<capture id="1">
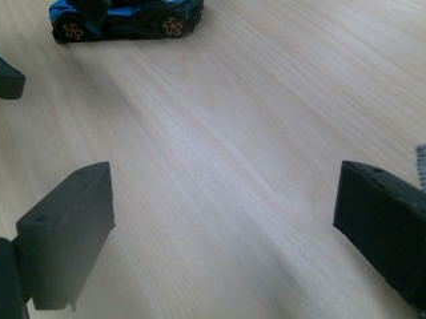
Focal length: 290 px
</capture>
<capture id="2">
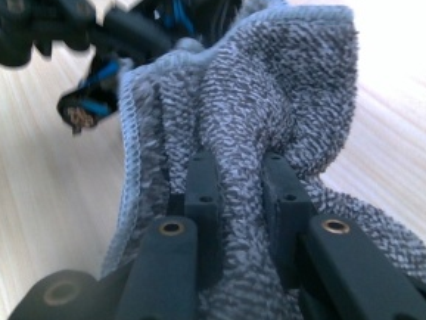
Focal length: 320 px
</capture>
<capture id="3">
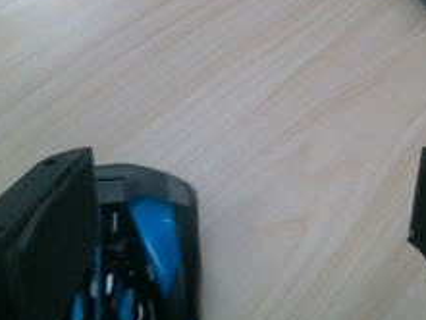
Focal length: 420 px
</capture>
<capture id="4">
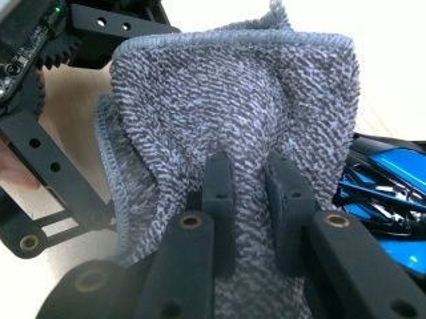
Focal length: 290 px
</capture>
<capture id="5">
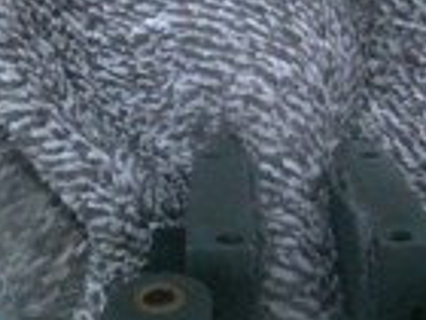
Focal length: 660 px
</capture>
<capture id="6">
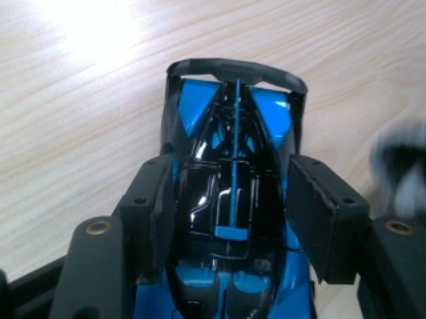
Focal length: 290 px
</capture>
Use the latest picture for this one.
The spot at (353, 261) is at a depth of 7.2 centimetres.
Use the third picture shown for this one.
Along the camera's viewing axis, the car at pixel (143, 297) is 13.8 centimetres out.
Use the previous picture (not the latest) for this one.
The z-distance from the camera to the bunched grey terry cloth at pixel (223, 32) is 9.4 centimetres.
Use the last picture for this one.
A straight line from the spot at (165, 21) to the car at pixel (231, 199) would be 16.5 centimetres long.
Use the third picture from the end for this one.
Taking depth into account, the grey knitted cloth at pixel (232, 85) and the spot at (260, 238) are 4.9 centimetres apart.
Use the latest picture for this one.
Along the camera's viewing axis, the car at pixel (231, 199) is 9.1 centimetres out.
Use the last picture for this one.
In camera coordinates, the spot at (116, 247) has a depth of 6.0 centimetres.
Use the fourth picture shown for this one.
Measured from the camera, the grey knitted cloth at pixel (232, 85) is 9.4 centimetres away.
